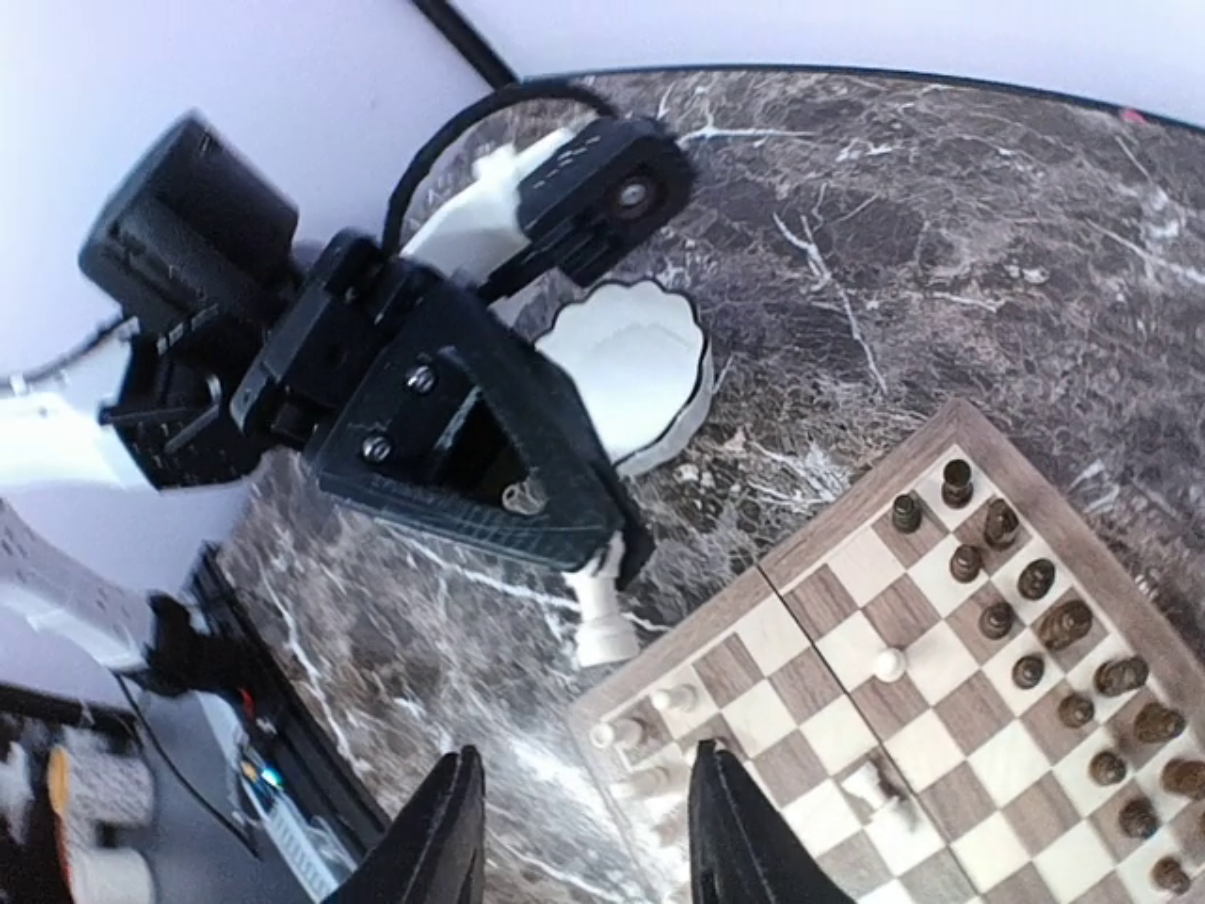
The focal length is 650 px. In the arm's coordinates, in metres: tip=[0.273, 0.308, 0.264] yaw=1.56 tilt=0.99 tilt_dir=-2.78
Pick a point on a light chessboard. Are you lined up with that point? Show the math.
Light chessboard: at (1013, 827)
Where the gripper would land if it went straight down: (826, 742)
Offset right in the image ≈ 0.088 m
Offset up in the image ≈ -0.053 m
Image right, in the arm's axes = (cos(yaw), sin(yaw)) = (cos(1.56), sin(1.56)) = (0.011, 1.000)
Image up, in the arm's axes = (-sin(yaw), cos(yaw)) = (-1.000, 0.011)
Move = offset right × image right + offset up × image up = 0.088 × (0.011, 1.000) + (-0.053) × (-1.000, 0.011) = (0.054, 0.087) m
Target = tip + move = (0.273, 0.308) + (0.054, 0.087) = (0.327, 0.395) m
Length of the move = √(0.054² + 0.087²) = 0.102 m
Lined up (within 0.02 m)? 0.102 ≥ 0.02, so no
